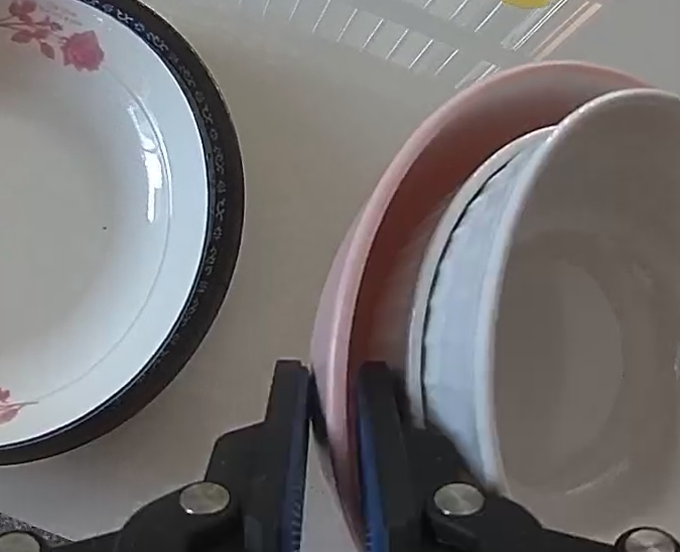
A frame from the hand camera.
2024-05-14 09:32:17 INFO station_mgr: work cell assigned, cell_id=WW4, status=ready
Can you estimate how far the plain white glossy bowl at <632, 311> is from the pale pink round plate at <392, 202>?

Measured point to point, the pale pink round plate at <392, 202> and the plain white glossy bowl at <632, 311> are 9.2 cm apart.

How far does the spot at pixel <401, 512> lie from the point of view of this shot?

From the lens, the spot at pixel <401, 512> is about 8.2 cm away.

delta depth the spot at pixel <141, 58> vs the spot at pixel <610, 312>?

Depth-wise, the spot at pixel <141, 58> exceeds the spot at pixel <610, 312> by 4.8 cm.

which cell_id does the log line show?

The cell_id is WW4.

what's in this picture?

A black two-finger gripper is closing around the rim of a pink dish that has white bowls nested in it, with a flower-patterned plate off to the left.

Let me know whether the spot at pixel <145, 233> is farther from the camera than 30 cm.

nope

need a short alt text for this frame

Gripper at the rim of a pink dish stacked with bowls, beside a dark-rimmed floral plate.

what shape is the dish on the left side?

It's round.

